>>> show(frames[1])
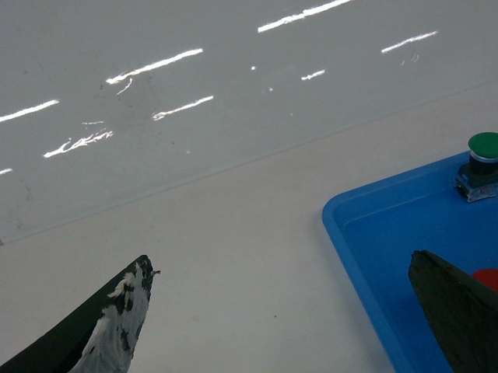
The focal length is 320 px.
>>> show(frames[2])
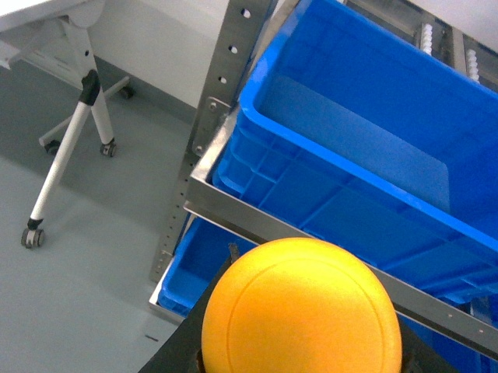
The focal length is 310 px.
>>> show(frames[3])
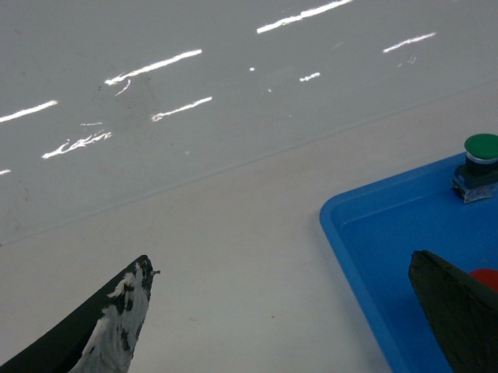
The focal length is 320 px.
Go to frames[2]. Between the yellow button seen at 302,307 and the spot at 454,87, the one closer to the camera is the yellow button seen at 302,307.
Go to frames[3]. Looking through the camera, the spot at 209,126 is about 20.2 inches away.
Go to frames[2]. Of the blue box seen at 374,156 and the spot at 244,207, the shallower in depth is the spot at 244,207.
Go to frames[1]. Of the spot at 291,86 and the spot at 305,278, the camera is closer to the spot at 305,278.
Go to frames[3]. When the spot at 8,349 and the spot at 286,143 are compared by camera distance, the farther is the spot at 286,143.
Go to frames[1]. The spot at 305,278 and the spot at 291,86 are 12.1 inches apart.
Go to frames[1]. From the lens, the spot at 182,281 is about 15.5 inches away.
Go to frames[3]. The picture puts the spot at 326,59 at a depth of 19.4 inches.
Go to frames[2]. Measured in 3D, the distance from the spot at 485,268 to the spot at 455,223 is 3.5 inches.
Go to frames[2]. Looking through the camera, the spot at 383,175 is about 21.9 inches away.
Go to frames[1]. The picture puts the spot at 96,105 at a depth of 19.1 inches.
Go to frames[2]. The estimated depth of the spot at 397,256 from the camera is 15.7 inches.
